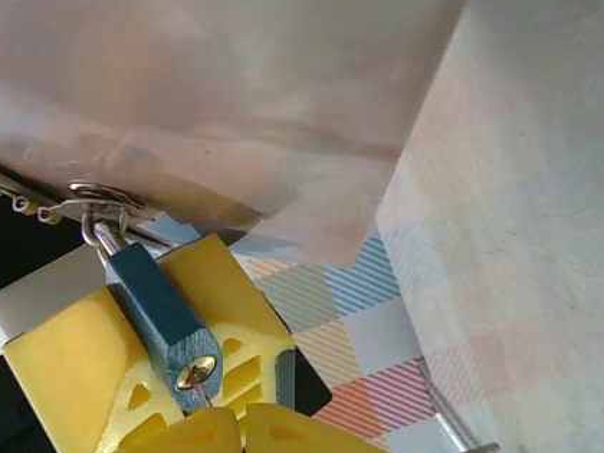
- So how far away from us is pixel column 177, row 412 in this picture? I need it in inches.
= 4.8
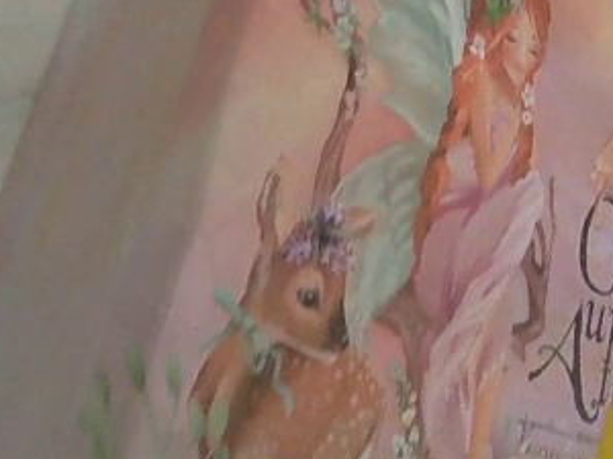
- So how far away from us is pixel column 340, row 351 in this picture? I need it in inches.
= 6.0
